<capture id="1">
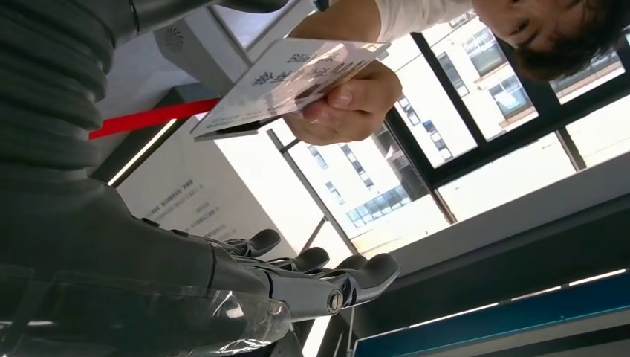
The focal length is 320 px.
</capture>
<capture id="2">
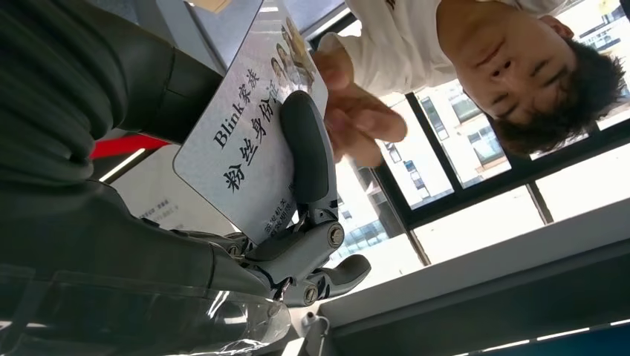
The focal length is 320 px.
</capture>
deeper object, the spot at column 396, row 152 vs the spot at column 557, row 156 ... The spot at column 396, row 152.
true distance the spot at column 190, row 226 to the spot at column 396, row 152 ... 2.12 meters.
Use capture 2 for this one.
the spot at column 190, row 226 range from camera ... 2.75 meters.
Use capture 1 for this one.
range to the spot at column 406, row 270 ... 3.07 meters.
